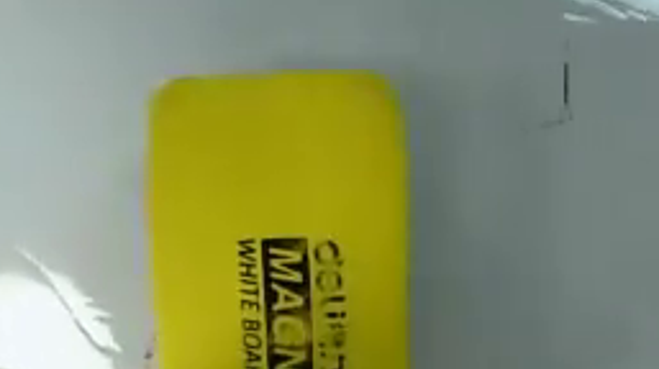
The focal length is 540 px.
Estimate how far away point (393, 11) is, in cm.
13.1
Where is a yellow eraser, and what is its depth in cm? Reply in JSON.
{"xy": [273, 167], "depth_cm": 9.2}
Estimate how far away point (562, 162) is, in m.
0.129
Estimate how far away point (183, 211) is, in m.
0.091
